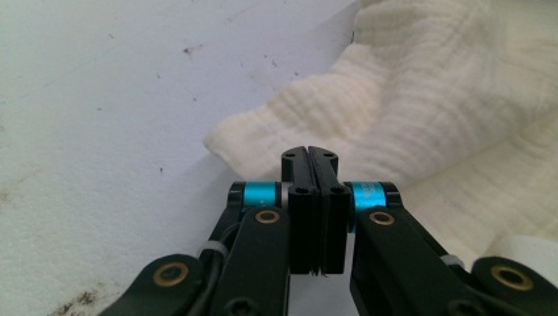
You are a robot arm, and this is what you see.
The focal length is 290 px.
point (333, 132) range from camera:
144 mm
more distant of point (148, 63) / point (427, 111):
point (148, 63)
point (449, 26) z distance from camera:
147 mm
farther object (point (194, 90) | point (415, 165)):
point (194, 90)
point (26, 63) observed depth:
182 mm
